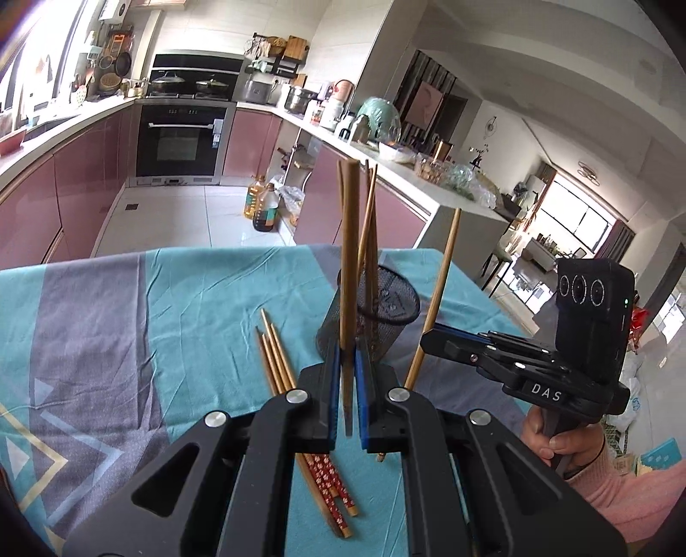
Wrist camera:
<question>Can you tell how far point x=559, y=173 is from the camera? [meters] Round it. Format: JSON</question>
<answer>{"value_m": 4.08}</answer>
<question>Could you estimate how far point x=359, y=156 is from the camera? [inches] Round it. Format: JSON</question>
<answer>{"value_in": 37}</answer>
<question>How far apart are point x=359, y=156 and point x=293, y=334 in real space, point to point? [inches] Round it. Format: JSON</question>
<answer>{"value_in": 34}</answer>
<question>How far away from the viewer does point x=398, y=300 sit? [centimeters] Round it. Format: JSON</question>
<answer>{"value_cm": 26}</answer>
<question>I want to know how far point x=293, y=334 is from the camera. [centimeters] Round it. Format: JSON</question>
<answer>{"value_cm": 27}</answer>
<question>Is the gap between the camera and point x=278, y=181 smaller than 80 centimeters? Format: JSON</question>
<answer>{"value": false}</answer>
